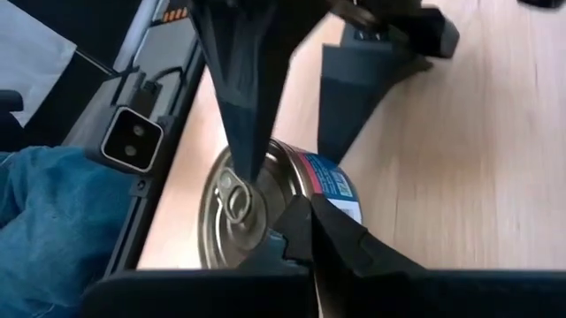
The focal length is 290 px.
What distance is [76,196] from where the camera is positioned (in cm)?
33.9

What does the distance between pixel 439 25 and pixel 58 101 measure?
199.1 centimetres

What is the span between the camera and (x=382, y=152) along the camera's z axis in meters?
0.17

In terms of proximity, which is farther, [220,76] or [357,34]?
[357,34]

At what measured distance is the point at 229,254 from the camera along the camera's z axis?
0.13m

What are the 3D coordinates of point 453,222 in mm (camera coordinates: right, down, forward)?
(85, 32, 143)

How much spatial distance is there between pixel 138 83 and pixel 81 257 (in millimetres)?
213

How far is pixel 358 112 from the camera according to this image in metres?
0.15

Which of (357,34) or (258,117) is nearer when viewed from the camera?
(258,117)

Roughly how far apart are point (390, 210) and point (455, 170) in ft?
0.13

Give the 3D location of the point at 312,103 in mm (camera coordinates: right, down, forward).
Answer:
(22, -38, 206)

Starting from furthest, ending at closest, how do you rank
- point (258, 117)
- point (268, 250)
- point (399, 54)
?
point (399, 54)
point (258, 117)
point (268, 250)

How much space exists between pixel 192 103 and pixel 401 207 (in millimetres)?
209

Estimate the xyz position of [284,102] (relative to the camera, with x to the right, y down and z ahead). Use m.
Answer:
(0.002, -0.041, 0.217)

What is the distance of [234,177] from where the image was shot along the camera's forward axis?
0.436 ft

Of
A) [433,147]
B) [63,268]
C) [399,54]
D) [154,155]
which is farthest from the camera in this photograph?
[63,268]

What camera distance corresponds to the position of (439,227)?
144mm

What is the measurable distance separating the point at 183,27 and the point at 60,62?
2.277 feet

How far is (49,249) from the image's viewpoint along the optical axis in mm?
315

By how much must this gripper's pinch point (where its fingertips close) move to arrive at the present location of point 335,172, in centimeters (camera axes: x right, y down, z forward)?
(1.4, -1.2, 2.4)

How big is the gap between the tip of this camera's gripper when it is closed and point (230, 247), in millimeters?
45

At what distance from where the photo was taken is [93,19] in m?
1.73

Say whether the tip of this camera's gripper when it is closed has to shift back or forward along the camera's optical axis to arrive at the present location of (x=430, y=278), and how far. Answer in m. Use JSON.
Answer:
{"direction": "back", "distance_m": 0.073}

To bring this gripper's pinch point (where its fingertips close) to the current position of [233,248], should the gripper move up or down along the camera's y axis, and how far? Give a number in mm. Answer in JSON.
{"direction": "down", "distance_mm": 22}

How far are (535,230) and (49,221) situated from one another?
1.403ft

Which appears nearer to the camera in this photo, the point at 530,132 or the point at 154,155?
the point at 530,132

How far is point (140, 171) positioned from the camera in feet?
0.76
